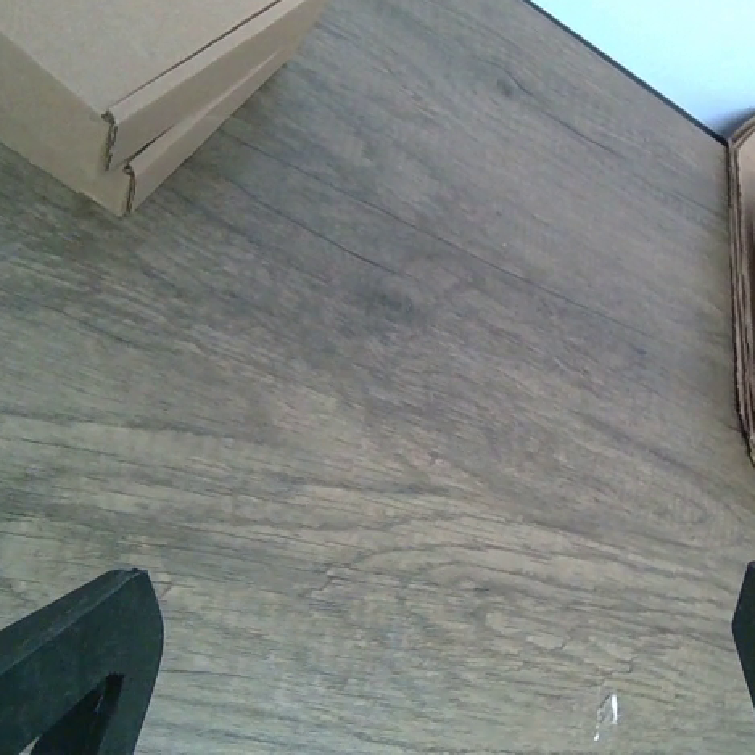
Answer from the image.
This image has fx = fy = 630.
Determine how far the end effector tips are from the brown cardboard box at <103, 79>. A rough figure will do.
Distance is 20 centimeters.
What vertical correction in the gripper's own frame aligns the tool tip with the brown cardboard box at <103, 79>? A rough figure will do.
Move the gripper 7 centimeters up.
